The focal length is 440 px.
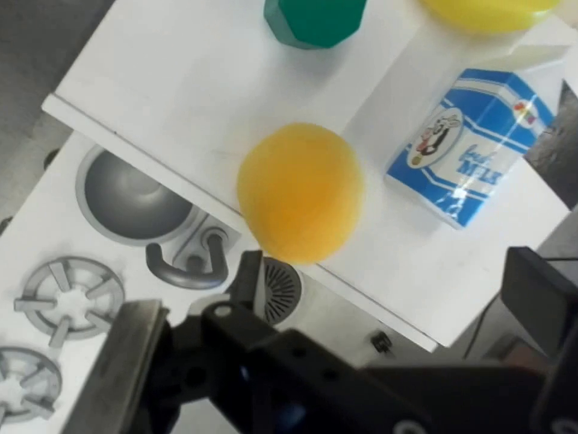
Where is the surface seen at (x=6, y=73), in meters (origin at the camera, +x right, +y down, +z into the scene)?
(-0.593, -0.302, 0.957)

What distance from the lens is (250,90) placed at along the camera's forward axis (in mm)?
229

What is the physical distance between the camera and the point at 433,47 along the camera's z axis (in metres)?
0.240

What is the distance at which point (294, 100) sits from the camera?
235 millimetres

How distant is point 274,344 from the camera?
0.093 meters

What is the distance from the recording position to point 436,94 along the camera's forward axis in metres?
0.249

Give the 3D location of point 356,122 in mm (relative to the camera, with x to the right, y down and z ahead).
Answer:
(38, -53, 246)

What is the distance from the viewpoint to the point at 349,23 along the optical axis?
0.621ft

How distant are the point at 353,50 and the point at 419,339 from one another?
0.643ft

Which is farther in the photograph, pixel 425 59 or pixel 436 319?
pixel 436 319

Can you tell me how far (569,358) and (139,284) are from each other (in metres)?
0.648

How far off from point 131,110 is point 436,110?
0.163 meters

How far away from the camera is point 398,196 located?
0.265 metres

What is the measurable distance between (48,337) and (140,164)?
550 millimetres

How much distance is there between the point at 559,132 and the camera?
0.890 ft

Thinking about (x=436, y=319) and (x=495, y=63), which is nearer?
(x=495, y=63)

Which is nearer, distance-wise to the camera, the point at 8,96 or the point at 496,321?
the point at 8,96
